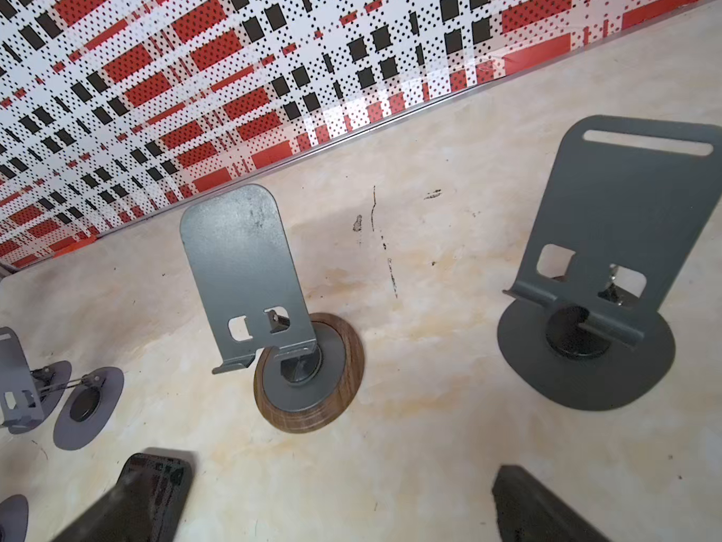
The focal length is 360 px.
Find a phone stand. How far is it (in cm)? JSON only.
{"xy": [629, 198], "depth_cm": 14.7}
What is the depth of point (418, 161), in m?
0.373
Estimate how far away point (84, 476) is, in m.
0.317
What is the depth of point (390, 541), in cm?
19.7
